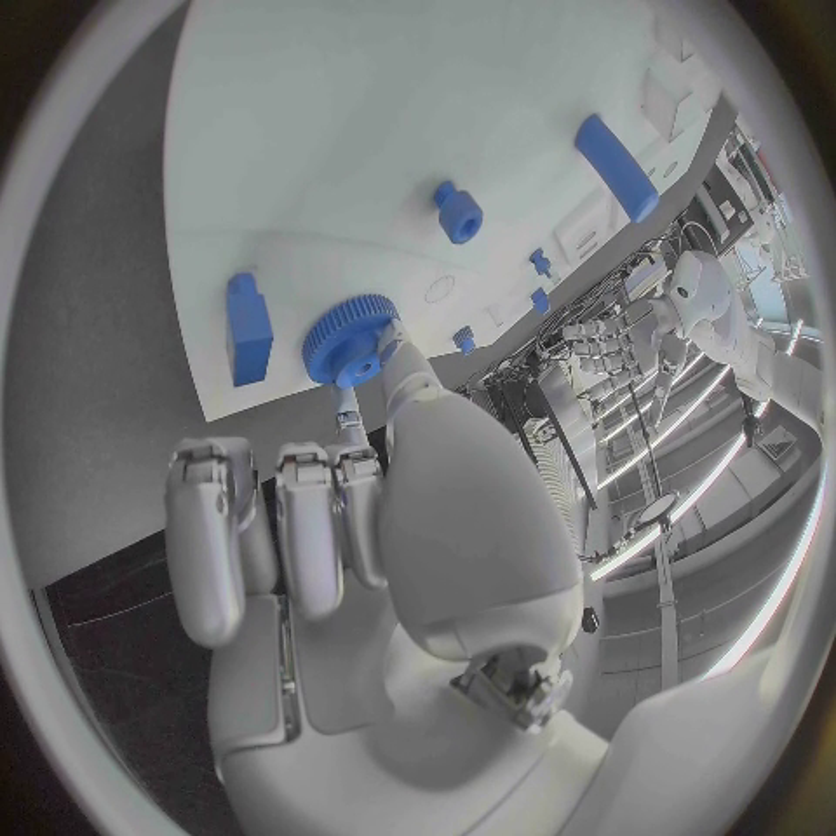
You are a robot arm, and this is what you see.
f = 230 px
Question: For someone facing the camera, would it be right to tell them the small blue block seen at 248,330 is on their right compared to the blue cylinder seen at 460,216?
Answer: yes

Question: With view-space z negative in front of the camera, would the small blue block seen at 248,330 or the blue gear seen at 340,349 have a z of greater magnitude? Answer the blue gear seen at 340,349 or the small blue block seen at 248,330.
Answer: the blue gear

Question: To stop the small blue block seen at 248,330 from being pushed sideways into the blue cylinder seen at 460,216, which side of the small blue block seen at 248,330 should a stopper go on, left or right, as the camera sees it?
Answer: right

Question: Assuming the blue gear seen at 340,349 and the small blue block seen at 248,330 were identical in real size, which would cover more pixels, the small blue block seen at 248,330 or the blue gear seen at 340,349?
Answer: the small blue block

